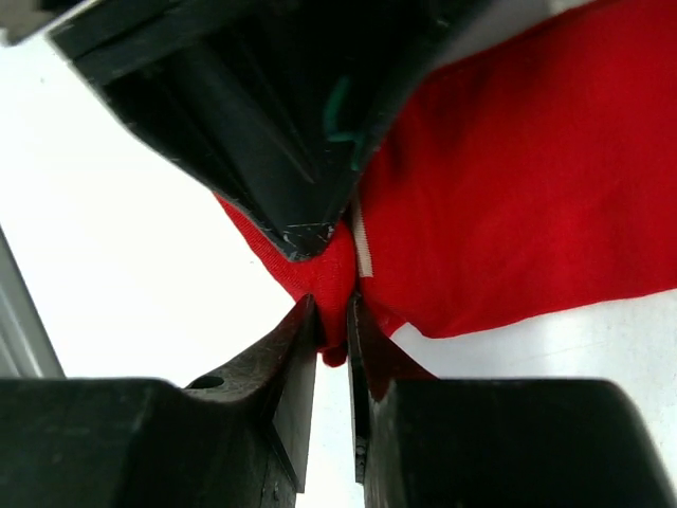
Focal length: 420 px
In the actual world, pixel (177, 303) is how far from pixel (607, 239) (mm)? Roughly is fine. Straight-line distance, pixel (177, 303) to pixel (607, 239): 172 mm.
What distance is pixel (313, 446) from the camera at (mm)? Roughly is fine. In this image, the depth of pixel (313, 446) is roughly 193 mm.
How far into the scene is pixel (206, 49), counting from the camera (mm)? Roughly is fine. Seen from the camera, pixel (206, 49) lies at a depth of 76 mm.
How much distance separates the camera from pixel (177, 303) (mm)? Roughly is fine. The distance between the camera and pixel (177, 303) comes out to 189 mm.
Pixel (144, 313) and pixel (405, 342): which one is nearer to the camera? From the camera's viewpoint, the closer of pixel (144, 313) and pixel (405, 342) is pixel (405, 342).
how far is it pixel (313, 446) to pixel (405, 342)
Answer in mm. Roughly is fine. Pixel (313, 446) and pixel (405, 342) sit about 75 mm from each other.
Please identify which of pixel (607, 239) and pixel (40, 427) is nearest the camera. In the comparison between pixel (607, 239) and pixel (40, 427), the closer to the camera is pixel (40, 427).
